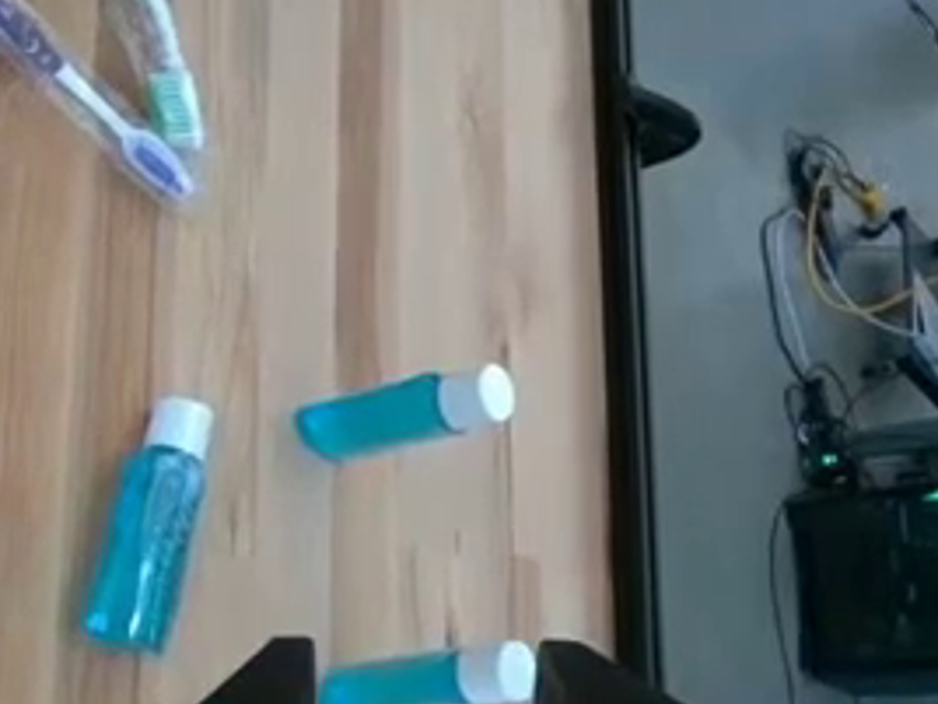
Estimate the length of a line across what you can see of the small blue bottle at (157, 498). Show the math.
Actual size ≈ 9.0 cm
Edges: (123, 645), (181, 400)
Size in the image = sqrt((181 - 123)^2 + (645 - 400)^2) = 252 px
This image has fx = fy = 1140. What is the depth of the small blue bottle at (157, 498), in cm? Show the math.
Distance = focal length * actual size / size in the image = 1140 * 9.0 / 252 = 40.7 cm
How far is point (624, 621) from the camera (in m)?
0.64
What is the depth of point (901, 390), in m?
3.84
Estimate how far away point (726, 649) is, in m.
2.75
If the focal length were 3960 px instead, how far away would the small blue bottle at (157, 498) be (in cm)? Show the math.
Distance = focal length * actual size / size in the image = 3960 * 9.0 / 252 = 141.4 cm
